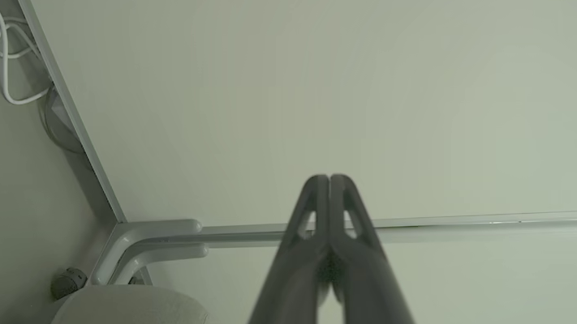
sensor-to-spot at pixel <512, 48> distance:
63.5 cm
sensor-to-spot at pixel <415, 96> distance:
70.5 cm
camera range to the spot at pixel <54, 92>:
82.7 cm
